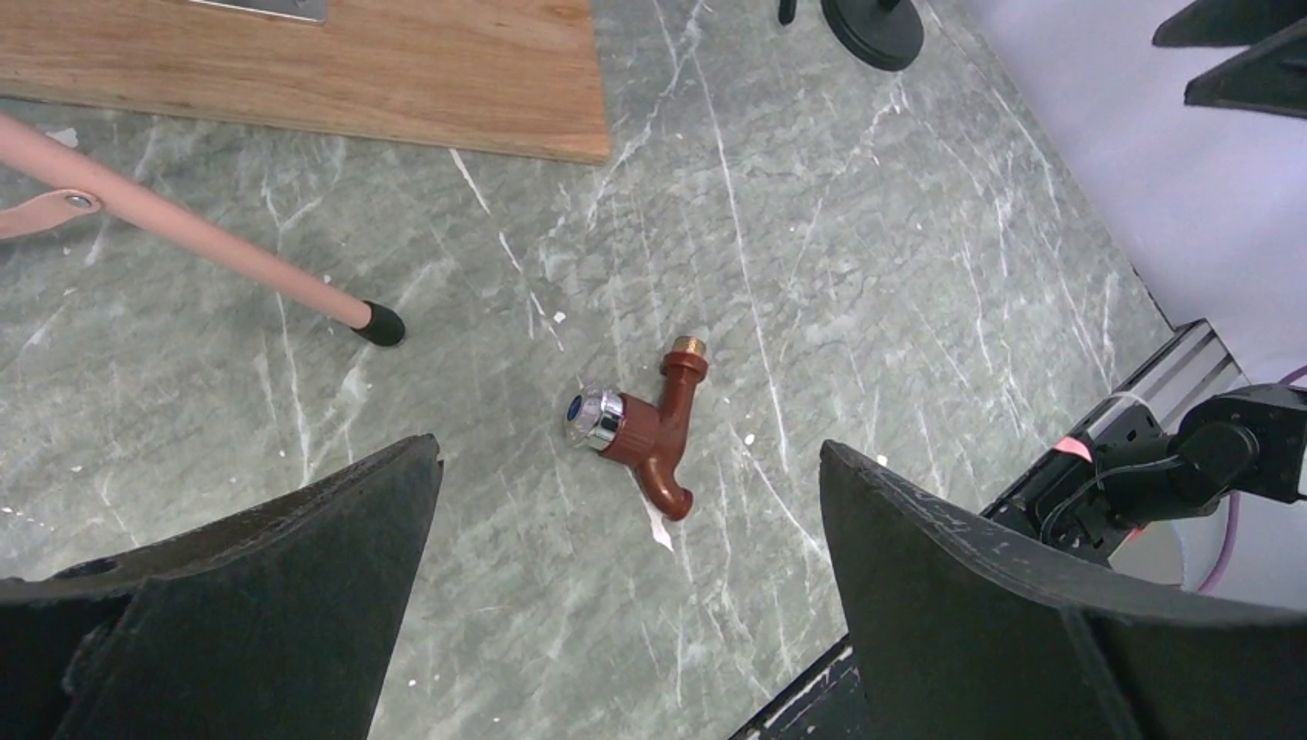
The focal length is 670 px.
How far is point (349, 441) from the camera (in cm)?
33.4
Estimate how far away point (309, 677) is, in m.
0.095
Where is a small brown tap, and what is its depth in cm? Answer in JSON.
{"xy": [637, 432], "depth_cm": 36.0}
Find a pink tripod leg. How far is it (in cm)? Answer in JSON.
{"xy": [34, 153], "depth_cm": 19.7}
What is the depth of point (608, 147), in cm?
44.1
